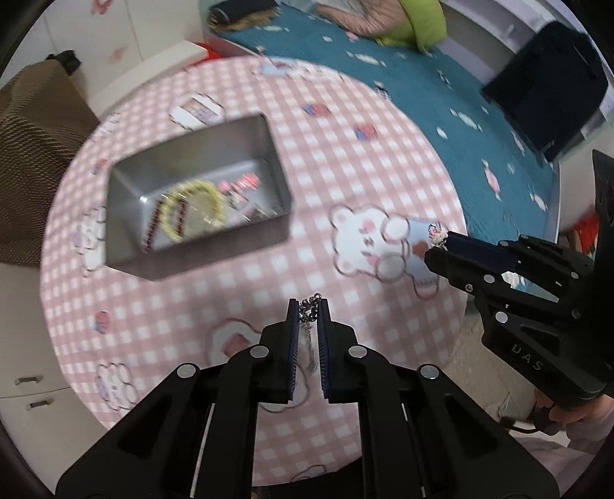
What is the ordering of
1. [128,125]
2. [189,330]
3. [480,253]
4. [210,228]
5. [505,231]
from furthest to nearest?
[505,231] > [128,125] > [210,228] > [189,330] > [480,253]

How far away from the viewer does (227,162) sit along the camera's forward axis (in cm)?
21.2

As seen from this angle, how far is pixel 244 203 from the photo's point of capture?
0.204 metres

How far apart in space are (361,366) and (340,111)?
272 mm

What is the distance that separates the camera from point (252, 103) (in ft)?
0.796

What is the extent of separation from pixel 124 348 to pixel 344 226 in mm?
239

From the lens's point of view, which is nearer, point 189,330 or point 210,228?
point 189,330

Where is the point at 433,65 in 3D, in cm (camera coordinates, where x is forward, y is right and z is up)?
(83.6, 67.2, 96.9)

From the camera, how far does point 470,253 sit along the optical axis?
0.116 m

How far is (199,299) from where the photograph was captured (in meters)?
0.178

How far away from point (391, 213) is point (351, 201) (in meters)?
0.041

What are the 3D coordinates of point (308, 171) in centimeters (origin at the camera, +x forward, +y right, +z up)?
(22.1, 0.1, 7.4)

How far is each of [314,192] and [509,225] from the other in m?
0.755

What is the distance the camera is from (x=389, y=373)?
6.7cm

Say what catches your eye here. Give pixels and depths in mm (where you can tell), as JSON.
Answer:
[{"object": "grey metal box", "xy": [280, 169]}, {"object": "yellow bead bracelet", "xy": [192, 209]}, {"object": "dark bag", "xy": [545, 88]}, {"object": "thin silver chain", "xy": [310, 309]}, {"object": "pink checked tablecloth", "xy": [345, 154], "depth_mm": 232}]

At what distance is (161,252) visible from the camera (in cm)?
13.9

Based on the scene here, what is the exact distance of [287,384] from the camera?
0.068 meters

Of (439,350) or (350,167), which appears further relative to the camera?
(350,167)
